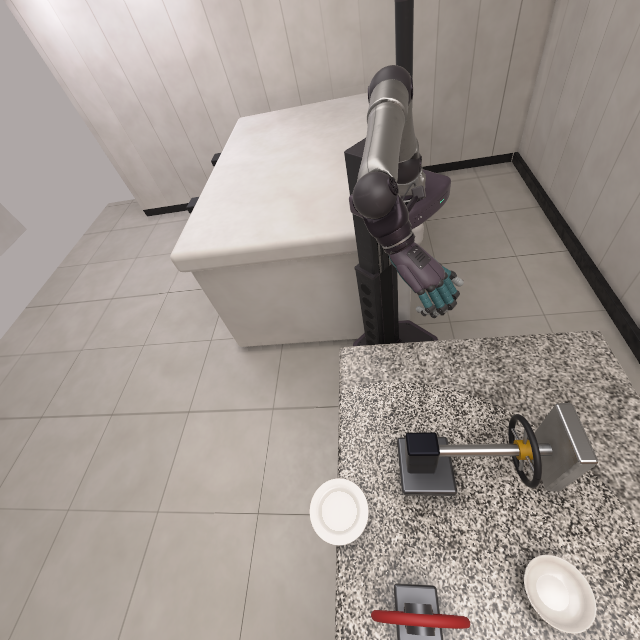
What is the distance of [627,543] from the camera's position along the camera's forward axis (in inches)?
32.40

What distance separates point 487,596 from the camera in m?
0.810

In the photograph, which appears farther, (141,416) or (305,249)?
(141,416)

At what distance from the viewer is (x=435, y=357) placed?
1238mm

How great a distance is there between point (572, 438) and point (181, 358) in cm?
249.1

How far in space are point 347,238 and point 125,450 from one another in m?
1.958

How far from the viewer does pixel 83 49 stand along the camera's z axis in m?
2.927

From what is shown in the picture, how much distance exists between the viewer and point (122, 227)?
13.638ft

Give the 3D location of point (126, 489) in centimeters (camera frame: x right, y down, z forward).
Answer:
(-116.6, 102.2, 206.0)

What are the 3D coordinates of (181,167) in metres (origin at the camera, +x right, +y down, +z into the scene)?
(-1.499, -1.650, 3.700)

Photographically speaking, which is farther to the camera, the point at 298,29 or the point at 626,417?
the point at 298,29

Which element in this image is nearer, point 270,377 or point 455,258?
point 270,377

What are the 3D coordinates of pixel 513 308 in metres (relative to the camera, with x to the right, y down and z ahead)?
(1.334, -0.079, 2.356)

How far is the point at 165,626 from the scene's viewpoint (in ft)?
5.261

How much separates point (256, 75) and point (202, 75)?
1.585ft

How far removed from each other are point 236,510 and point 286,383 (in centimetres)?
79.3

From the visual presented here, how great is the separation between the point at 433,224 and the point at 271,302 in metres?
1.784

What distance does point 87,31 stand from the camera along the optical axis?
283.1 centimetres

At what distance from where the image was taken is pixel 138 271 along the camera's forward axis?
3497 mm

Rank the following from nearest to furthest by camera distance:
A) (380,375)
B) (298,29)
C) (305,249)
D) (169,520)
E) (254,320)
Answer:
(380,375) → (305,249) → (169,520) → (254,320) → (298,29)

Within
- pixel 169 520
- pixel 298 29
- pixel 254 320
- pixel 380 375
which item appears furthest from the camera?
pixel 298 29

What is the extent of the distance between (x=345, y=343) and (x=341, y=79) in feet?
7.703

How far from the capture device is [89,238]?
4139 mm
